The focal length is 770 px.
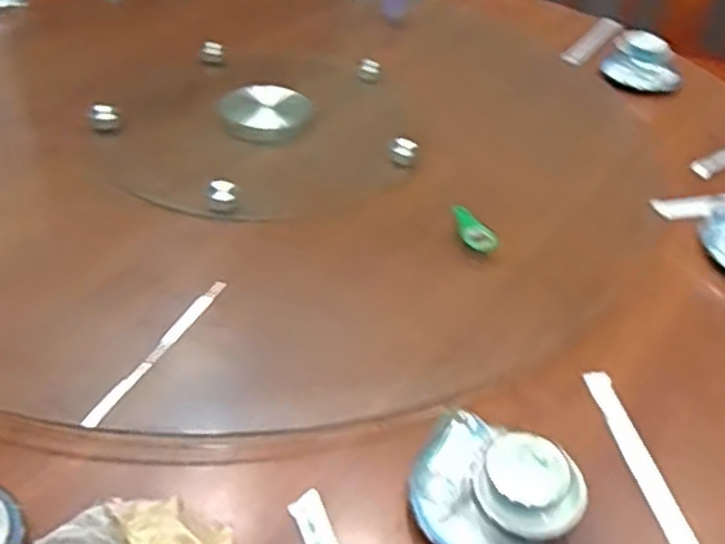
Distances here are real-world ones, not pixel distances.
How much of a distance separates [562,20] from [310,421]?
140.9 centimetres

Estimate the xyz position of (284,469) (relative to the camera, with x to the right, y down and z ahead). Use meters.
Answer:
(-0.076, 0.197, 0.826)

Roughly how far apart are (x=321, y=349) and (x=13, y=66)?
0.903m

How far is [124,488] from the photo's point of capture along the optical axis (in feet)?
2.665

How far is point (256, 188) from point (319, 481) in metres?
0.504

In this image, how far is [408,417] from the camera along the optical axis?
879 mm

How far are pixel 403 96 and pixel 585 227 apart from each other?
1.471 ft

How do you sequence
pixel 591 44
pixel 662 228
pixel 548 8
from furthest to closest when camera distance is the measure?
pixel 548 8
pixel 591 44
pixel 662 228

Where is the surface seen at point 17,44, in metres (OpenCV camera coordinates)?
(-0.657, -0.442, 1.515)

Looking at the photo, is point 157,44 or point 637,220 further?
point 157,44

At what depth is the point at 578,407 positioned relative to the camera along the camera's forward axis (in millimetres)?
885

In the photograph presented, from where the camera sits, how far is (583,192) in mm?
1243

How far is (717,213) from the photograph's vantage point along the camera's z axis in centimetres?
113.6

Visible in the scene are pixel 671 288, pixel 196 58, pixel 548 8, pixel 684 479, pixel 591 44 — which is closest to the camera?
pixel 684 479

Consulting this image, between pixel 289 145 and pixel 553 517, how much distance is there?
769 millimetres

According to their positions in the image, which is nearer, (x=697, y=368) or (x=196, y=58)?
(x=697, y=368)

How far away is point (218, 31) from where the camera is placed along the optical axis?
160.1cm

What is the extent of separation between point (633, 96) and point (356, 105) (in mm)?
589

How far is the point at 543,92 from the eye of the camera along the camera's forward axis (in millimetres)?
1503

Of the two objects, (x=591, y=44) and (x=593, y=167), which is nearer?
(x=593, y=167)

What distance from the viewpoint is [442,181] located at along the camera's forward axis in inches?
48.52

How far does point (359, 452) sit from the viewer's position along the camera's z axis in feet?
2.774

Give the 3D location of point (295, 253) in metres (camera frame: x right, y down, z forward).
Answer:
(-0.088, -0.029, 1.078)
